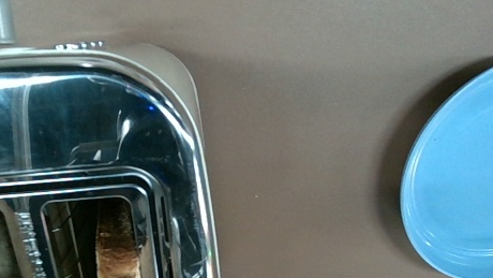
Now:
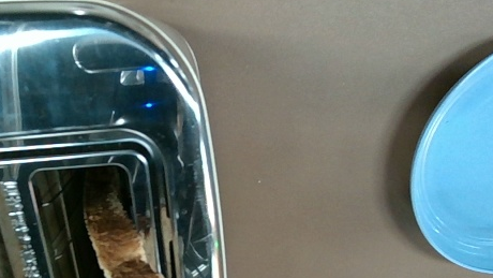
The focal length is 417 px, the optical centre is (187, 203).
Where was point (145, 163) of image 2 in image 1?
[145, 195]
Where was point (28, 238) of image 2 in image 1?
[40, 262]
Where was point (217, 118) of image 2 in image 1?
[215, 137]
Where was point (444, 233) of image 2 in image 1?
[434, 244]
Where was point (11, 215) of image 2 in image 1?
[24, 241]
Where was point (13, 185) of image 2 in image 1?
[26, 215]
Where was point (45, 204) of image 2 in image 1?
[55, 229]
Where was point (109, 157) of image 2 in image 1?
[113, 190]
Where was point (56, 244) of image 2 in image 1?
[65, 263]
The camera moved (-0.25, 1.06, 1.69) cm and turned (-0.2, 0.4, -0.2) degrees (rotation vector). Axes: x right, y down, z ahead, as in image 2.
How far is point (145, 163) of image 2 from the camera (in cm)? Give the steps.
Match in image 1: (145, 195)
Lens distortion: small
Corrected for the turn = (145, 195) rotated by (0.2, -0.4, 0.2) degrees = (142, 193)
Parallax in y = 193 - 163 = 30 px
Pixels from centre = 193 - 203 = -10 px
Depth = (focal length × move down - pixels from centre × move ahead) / parallax = (417 × 1.06 - (-10) × 1.69) / 30 = (442.02 - (-16.9)) / 30 = 458.92 / 30 = 15.3 cm
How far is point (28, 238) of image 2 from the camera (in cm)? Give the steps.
Match in image 1: (40, 262)
Lens distortion: small
Corrected for the turn = (40, 262) rotated by (0.2, -0.4, 0.2) degrees = (37, 260)
Parallax in y = 260 - 238 = 22 px
Pixels from centre = 260 - 203 = 57 px
Depth = (focal length × move down - pixels from centre × move ahead) / parallax = (417 × 1.06 - 57 × 1.69) / 22 = (442.02 - 96.33) / 22 = 345.69 / 22 = 15.7 cm
